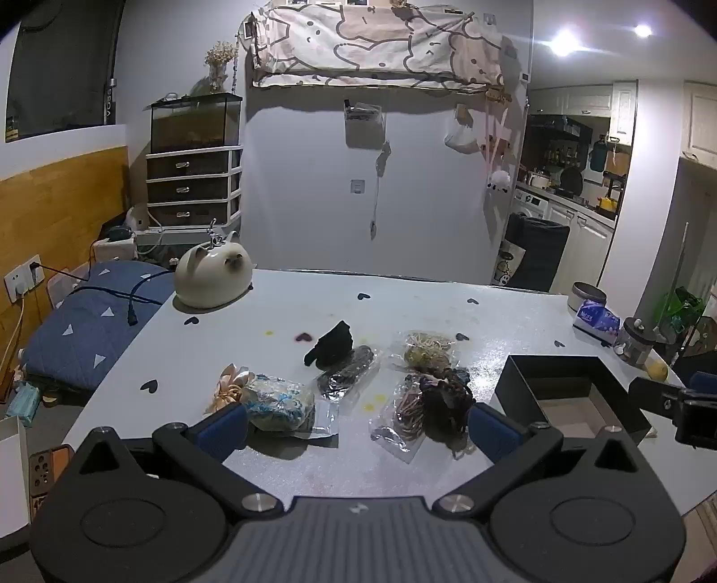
Prompt: Give me the depth of the point at (197, 472).
Response: around 6.8 cm

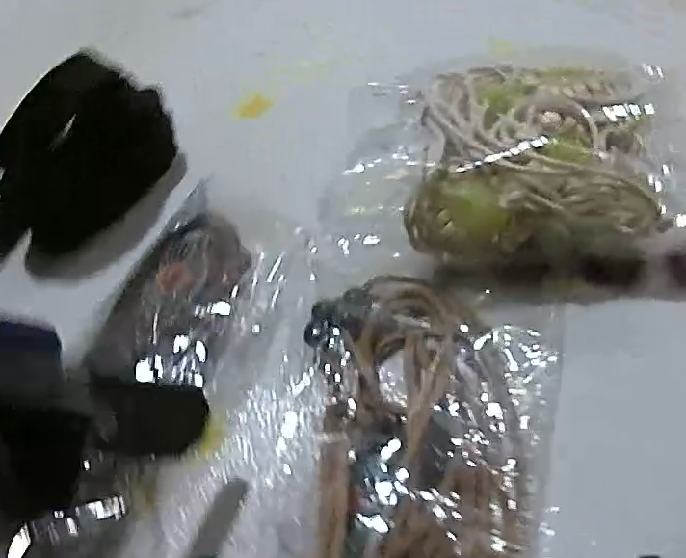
Prompt: Give me the depth of the point at (601, 254).
Response: around 20.1 cm

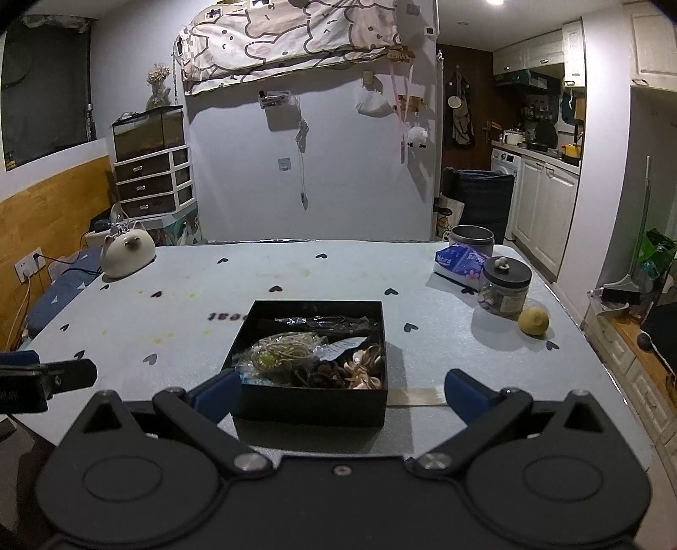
Prompt: Give me the depth of the point at (334, 73).
Response: around 106.2 cm

